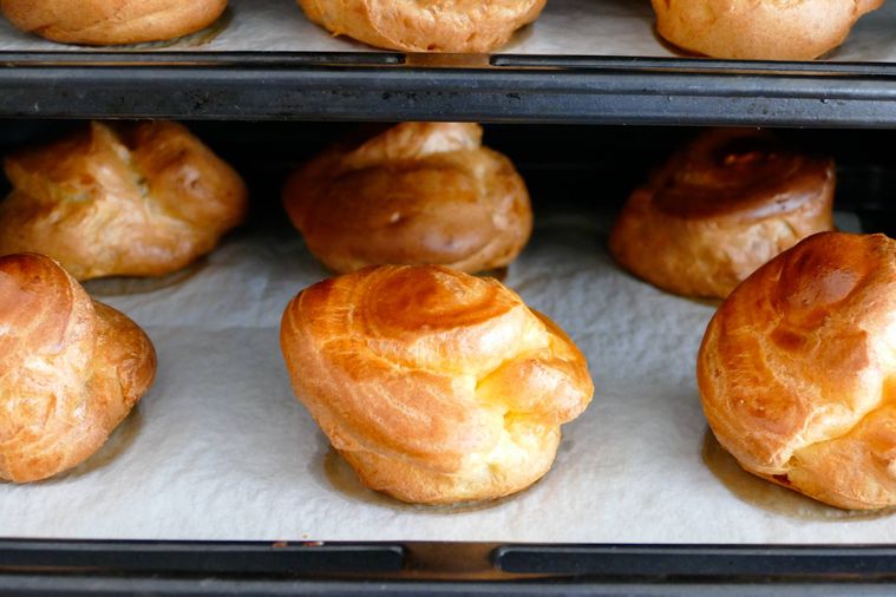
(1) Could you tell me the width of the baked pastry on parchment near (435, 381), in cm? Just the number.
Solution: 8
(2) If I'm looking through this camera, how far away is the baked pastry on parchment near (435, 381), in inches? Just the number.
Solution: 17
